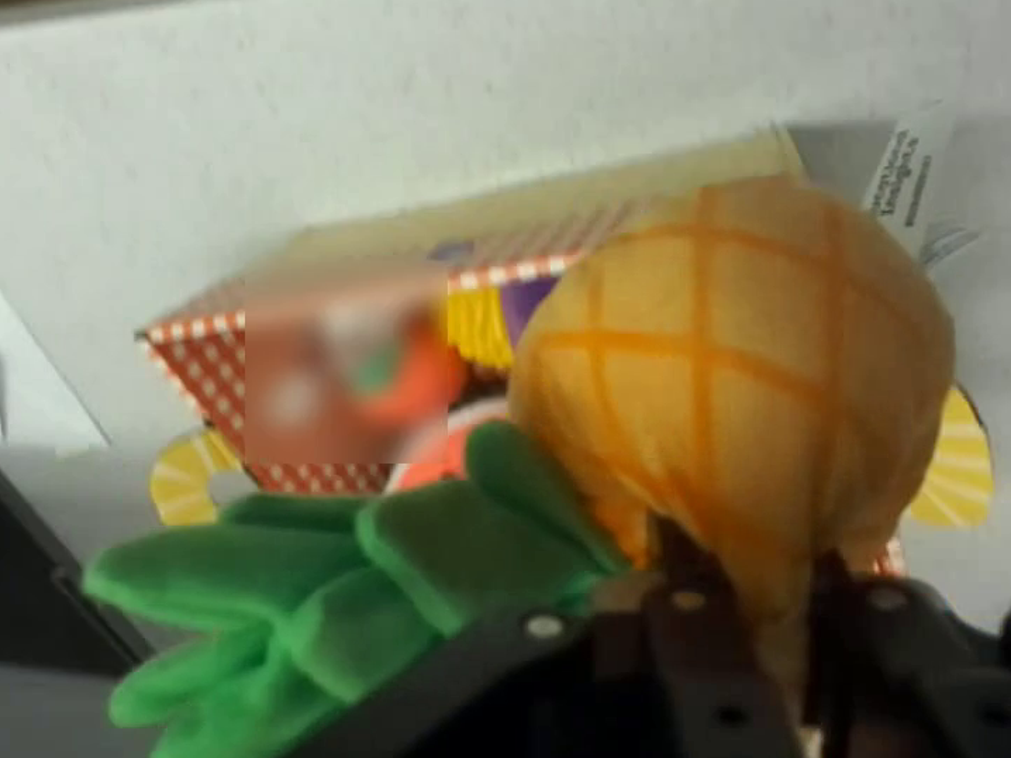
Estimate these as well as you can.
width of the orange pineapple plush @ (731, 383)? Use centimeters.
6.3 centimeters
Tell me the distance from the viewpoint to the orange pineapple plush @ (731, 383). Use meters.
0.148 meters
